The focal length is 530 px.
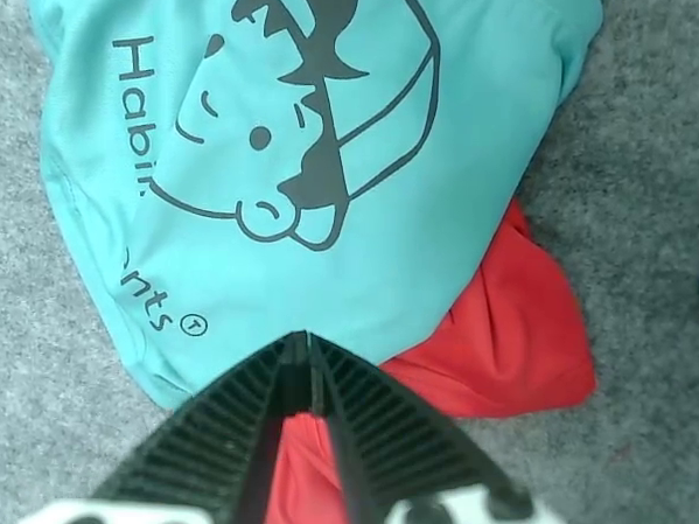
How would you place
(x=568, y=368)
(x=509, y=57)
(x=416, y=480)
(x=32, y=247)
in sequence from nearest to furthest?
1. (x=416, y=480)
2. (x=509, y=57)
3. (x=568, y=368)
4. (x=32, y=247)

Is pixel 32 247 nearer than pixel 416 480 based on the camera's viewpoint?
No

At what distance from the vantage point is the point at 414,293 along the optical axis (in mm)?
206

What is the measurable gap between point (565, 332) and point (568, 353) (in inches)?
0.40

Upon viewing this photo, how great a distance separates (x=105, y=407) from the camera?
0.27 metres

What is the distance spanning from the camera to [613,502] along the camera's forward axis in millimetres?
262

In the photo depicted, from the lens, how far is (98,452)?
0.27m

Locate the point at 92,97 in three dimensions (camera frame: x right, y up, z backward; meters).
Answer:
(-0.109, 0.070, -0.223)

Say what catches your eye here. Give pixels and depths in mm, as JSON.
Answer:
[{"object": "red shirt", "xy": [493, 337], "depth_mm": 216}]

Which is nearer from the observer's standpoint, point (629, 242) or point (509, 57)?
point (509, 57)

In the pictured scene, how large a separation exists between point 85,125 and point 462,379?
0.645ft

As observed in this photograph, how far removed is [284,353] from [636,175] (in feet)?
0.65

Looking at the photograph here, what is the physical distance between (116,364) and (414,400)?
0.21m

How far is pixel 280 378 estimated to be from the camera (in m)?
0.12

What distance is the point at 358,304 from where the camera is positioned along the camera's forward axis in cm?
20.9

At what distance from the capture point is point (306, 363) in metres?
0.12

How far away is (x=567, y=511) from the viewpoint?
26.4cm

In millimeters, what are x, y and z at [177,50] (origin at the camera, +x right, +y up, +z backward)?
(-70, 86, -214)
